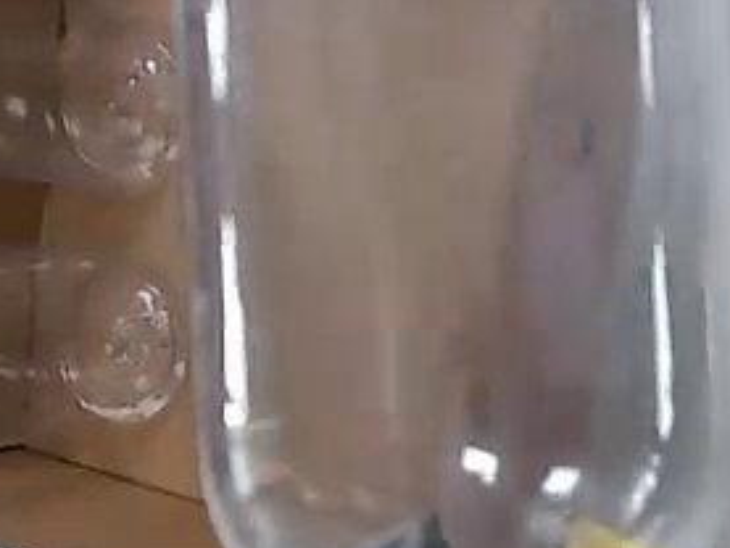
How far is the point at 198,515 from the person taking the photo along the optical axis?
10.95 inches

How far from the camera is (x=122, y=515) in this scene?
0.28m

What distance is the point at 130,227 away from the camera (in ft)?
1.00

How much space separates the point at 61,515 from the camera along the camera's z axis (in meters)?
0.27

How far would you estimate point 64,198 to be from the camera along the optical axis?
0.31m

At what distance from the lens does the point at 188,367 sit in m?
0.30

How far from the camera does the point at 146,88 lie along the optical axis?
289 mm

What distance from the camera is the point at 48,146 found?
0.27 metres

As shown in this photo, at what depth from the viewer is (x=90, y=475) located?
0.979 feet
